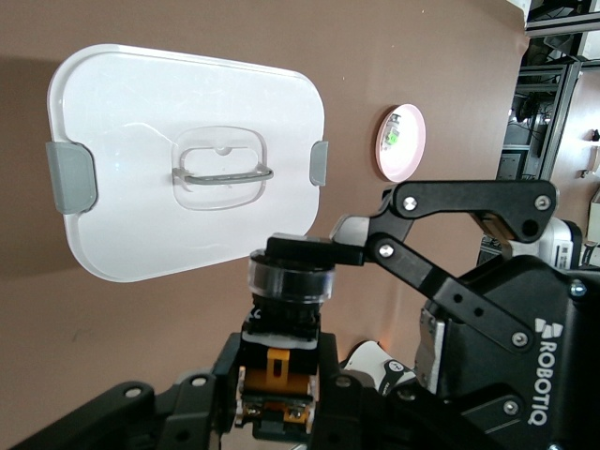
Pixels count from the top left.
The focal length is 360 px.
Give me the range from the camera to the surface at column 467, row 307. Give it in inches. 5.9
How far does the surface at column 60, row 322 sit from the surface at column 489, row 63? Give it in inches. 48.8
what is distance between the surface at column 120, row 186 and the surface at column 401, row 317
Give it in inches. 37.9
